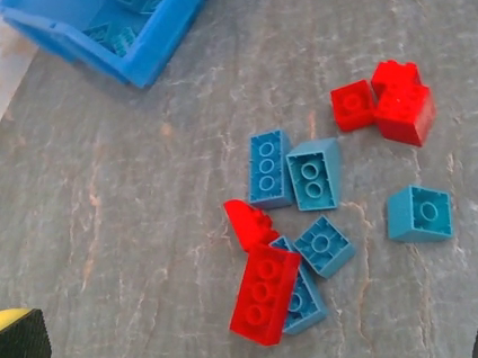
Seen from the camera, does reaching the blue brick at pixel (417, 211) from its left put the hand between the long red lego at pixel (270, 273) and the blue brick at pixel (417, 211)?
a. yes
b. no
a
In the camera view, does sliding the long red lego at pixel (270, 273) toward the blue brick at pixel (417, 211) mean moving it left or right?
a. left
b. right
b
